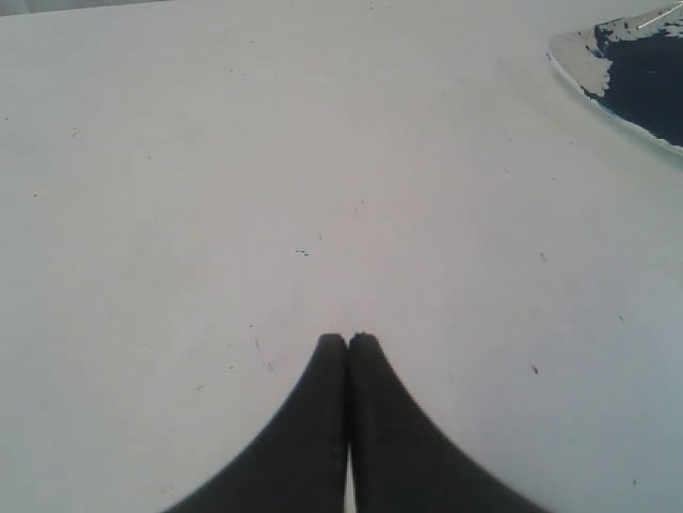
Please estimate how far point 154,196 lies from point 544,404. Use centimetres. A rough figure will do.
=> Roughly 28 cm
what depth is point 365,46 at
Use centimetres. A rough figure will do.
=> Roughly 52 cm
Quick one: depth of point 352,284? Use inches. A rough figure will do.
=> Roughly 12 in
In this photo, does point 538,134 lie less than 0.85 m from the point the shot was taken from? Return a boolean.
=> True
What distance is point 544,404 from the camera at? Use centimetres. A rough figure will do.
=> Roughly 25 cm
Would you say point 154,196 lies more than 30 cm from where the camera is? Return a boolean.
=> True
